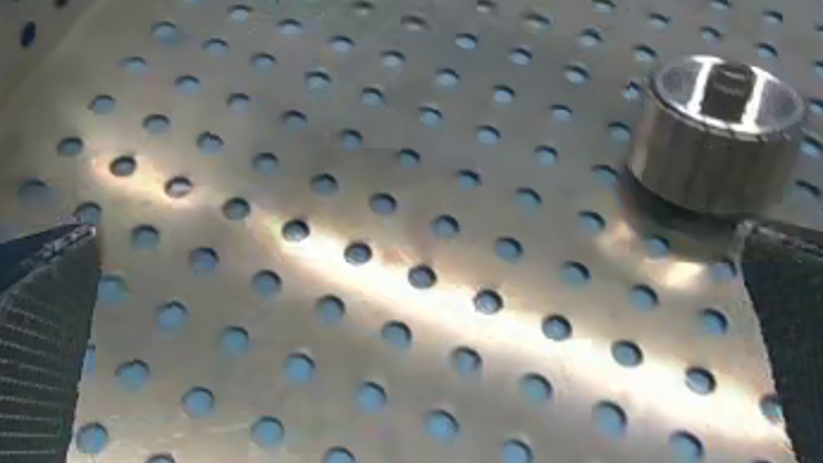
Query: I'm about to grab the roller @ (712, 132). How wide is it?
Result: About 0.04 m
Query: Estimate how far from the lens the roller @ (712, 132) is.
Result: About 0.21 m
